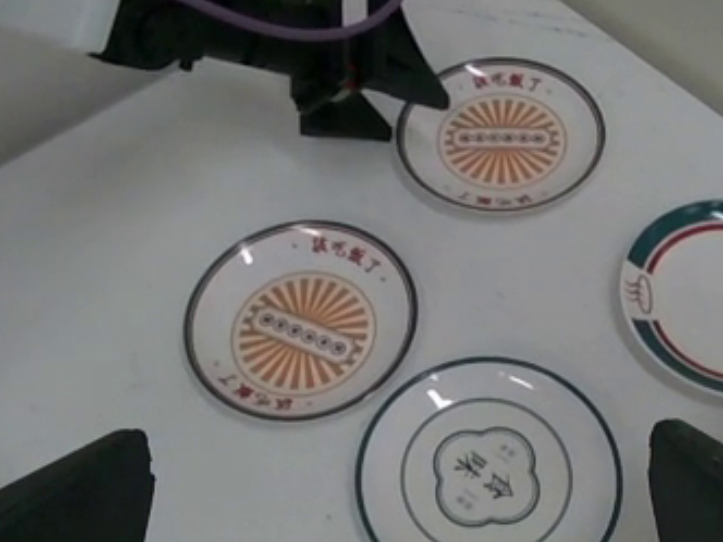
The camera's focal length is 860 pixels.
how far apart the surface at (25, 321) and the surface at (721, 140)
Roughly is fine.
~24 inches
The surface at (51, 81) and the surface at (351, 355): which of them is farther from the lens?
The farther one is the surface at (51, 81).
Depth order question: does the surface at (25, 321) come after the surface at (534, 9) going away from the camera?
No.
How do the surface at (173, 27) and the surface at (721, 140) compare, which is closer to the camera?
The surface at (173, 27), it seems.
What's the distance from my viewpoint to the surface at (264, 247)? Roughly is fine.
It's 28 inches away.
